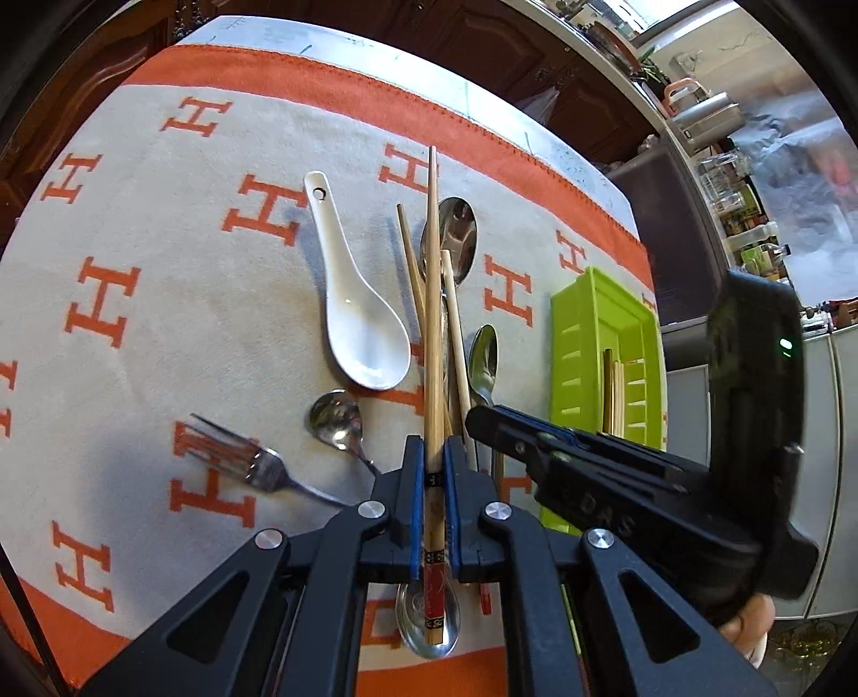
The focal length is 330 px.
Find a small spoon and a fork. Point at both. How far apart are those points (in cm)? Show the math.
Small spoon: at (335, 419), depth: about 15.0 cm
Fork: at (236, 456), depth: about 13.3 cm
Difference across the image: about 5.0 cm
Depth difference = 15.0 - 13.3 = 1.7 cm
Distance = sqrt(difference across the image^2 + depth difference^2) = sqrt(5.0^2 + 1.7^2) = 5.3 cm
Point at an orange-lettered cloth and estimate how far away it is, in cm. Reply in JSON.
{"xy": [161, 268], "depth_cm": 12.7}
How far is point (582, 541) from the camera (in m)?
0.066
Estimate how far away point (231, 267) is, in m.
0.146
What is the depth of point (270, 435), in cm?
14.3
